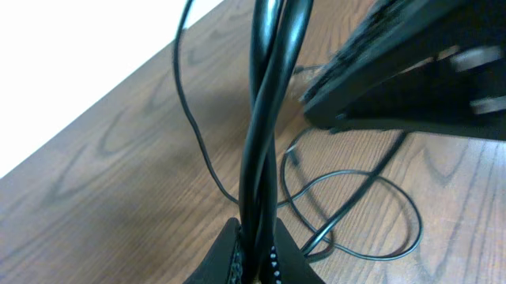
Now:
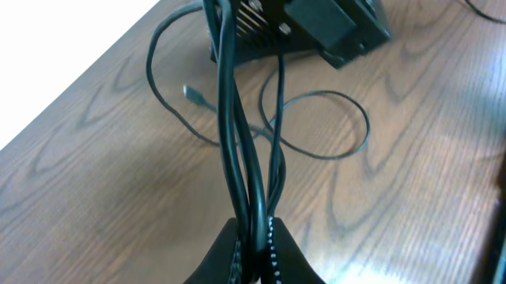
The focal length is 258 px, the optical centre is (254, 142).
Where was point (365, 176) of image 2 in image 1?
[424, 283]
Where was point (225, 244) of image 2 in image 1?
on the gripper
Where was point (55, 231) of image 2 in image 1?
out of view
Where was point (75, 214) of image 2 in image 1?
out of view
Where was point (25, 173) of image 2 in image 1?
out of view
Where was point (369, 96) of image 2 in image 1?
[409, 175]
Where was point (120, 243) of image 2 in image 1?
out of view
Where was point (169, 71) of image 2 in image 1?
[169, 133]
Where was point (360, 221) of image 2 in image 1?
out of view
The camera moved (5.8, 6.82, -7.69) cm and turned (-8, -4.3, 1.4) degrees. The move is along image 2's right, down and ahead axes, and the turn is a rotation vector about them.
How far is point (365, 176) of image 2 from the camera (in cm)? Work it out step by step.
Match in image 1: (424, 283)
Lens distortion: small
Corrected for the turn = (424, 283) rotated by (8, 4.3, -1.4) degrees = (444, 241)
Shift in x = 444 - 365 = 79 px
Pixels from centre = 444 - 254 = 190 px
Depth = (focal length × move right - pixels from centre × move ahead) / shift = (258 × 5.8 - 190 × (-7.69)) / 79 = (1496.4 - (-1461.1)) / 79 = 2957.5 / 79 = 37.4 cm
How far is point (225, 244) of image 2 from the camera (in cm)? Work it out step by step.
Match in image 1: it moves with the camera, so can't triangulate
Depth by eye ≈ 7.2 cm
